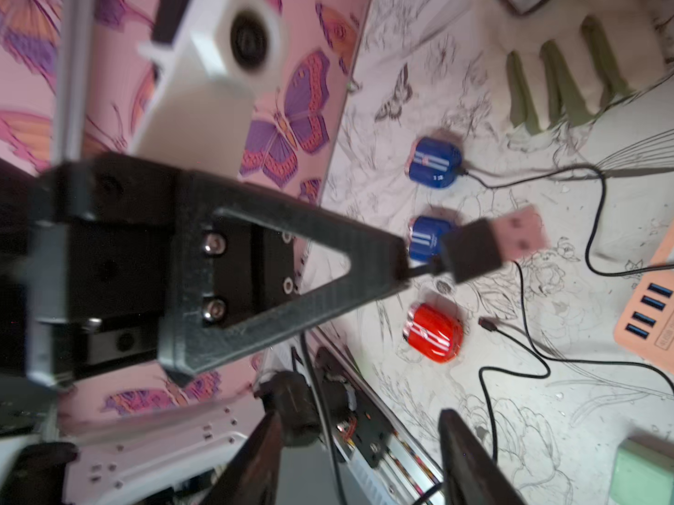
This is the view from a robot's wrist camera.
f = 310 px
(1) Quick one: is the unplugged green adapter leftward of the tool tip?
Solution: No
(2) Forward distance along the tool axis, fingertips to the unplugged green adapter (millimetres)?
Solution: 64mm
